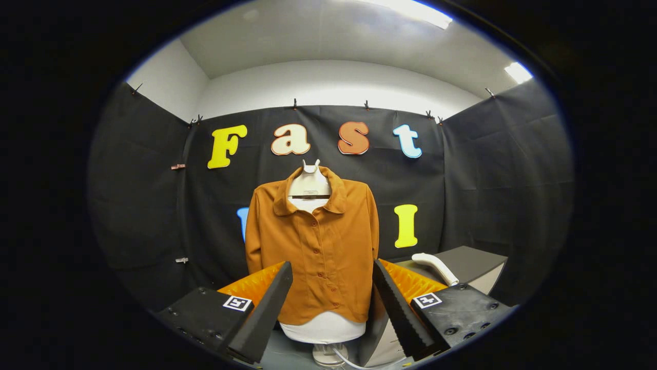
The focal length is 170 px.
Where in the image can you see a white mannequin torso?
(322,326)

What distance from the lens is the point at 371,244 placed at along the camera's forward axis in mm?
505

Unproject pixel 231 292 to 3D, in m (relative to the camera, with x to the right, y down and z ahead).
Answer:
(-0.067, 0.077, 0.076)

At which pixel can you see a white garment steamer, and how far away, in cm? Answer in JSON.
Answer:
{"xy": [437, 263], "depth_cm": 45.9}

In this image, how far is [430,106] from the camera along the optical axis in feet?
4.034

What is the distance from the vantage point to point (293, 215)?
0.497m

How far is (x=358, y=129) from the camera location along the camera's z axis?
1.030 metres

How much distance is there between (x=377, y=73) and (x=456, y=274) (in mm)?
1854

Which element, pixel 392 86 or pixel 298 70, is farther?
pixel 392 86

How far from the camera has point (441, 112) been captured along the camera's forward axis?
4.057 ft

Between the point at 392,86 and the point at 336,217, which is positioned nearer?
the point at 336,217

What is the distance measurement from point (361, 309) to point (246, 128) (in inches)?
48.31

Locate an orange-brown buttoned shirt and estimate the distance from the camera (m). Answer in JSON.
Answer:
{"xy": [317, 246], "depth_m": 0.492}

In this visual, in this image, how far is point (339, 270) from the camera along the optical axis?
480mm

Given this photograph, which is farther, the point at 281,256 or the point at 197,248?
the point at 197,248

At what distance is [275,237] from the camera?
479 millimetres

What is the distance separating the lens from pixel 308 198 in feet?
1.758

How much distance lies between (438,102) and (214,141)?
6.821 ft

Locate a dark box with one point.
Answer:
(475, 262)

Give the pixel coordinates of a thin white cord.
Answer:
[354, 364]

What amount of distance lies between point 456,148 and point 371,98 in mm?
822

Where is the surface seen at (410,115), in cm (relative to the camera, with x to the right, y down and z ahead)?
(63.3, -70.5, 112.4)
